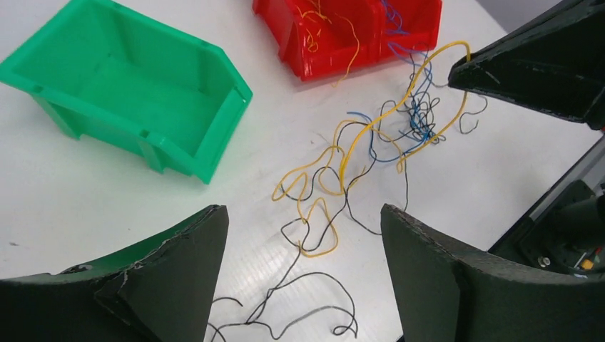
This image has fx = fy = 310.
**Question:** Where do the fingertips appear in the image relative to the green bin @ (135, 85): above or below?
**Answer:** In the image, the fingertips are below the green bin @ (135, 85).

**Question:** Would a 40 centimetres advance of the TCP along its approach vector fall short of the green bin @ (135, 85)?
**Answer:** No.

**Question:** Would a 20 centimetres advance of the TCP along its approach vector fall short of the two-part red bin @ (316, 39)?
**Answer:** Yes.

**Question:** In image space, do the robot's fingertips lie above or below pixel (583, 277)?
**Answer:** The robot's fingertips appear above pixel (583, 277) in the image.

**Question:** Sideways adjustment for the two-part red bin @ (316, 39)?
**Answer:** 1.4 centimetres to the right, more or less.

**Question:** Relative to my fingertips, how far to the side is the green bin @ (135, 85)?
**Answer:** Maybe 19.4 centimetres to the left.

